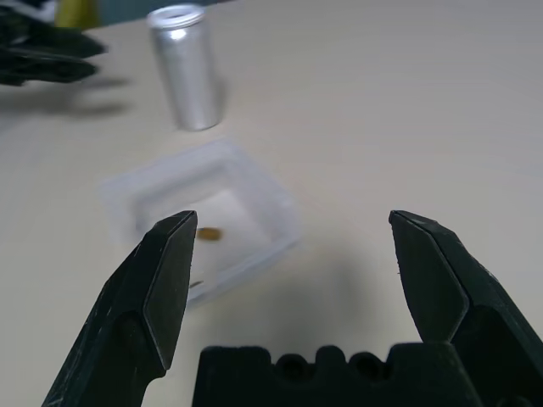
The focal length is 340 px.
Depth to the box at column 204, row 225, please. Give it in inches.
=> 10.2 inches
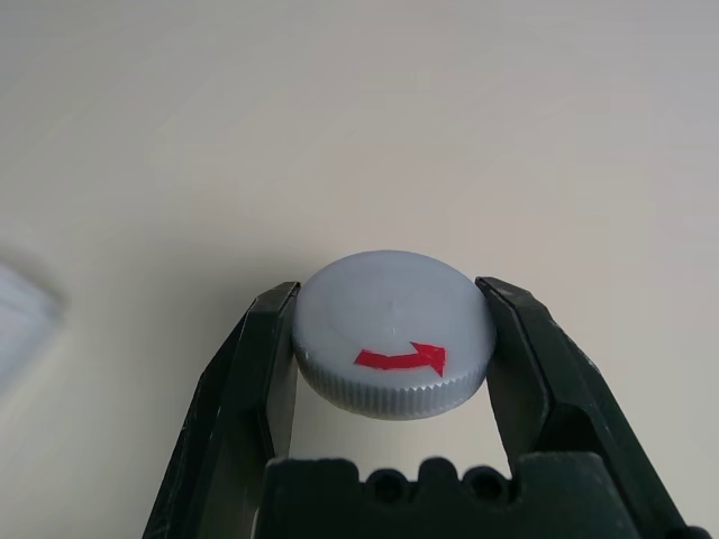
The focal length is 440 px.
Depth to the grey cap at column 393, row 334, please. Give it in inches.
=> 4.1 inches
